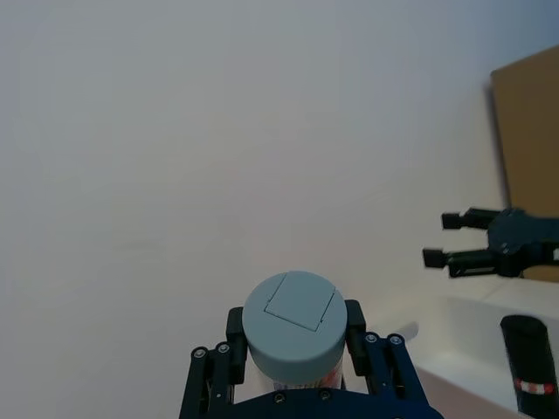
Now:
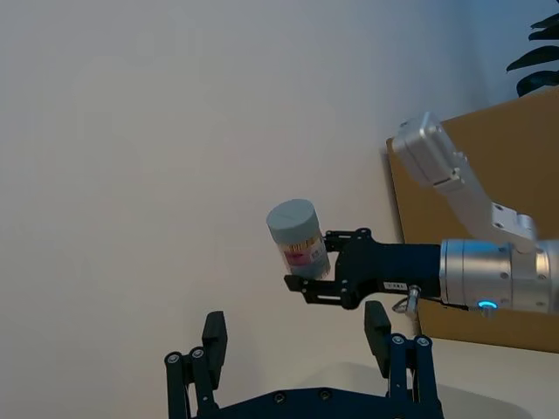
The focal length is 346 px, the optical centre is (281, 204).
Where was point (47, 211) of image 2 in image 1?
[191, 158]
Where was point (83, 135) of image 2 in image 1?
[211, 92]
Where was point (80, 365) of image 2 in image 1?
[224, 279]
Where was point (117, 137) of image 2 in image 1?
[237, 91]
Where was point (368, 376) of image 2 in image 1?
[468, 307]
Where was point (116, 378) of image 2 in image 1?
[250, 292]
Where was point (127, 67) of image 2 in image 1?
[240, 25]
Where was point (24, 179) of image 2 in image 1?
[173, 132]
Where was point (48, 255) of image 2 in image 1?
[195, 193]
